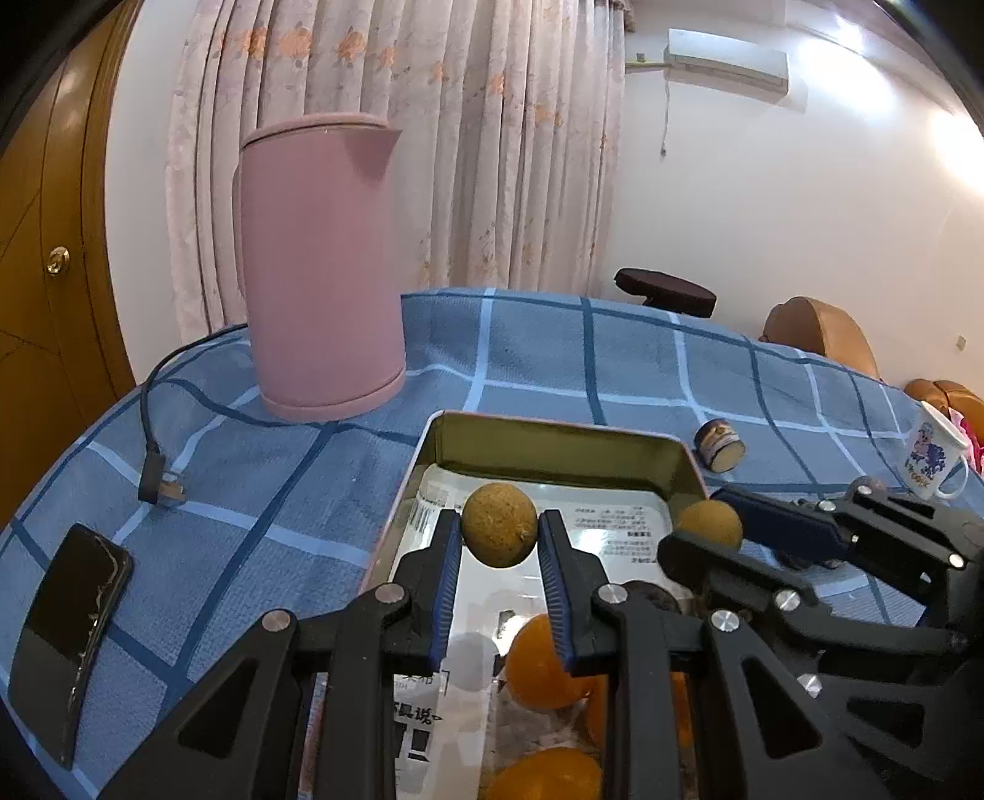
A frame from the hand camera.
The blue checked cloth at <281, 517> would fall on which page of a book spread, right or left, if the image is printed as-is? Left.
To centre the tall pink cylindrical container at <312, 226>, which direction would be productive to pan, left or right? Left.
